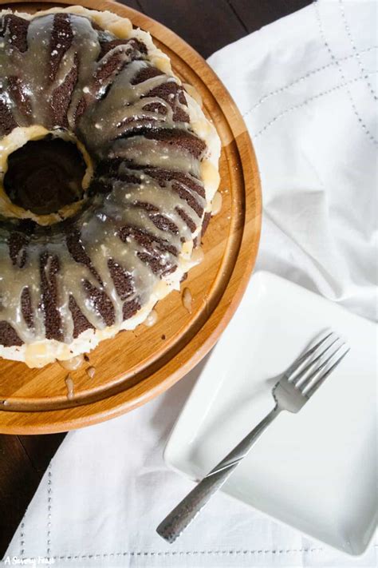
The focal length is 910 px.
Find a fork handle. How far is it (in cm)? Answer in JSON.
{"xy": [210, 484], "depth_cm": 62.9}
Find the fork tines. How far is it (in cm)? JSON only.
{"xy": [316, 364], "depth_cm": 65.9}
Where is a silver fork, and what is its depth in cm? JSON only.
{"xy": [284, 399], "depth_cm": 65.4}
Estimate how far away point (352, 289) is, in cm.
67.6
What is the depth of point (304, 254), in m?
0.68
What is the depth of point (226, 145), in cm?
64.8
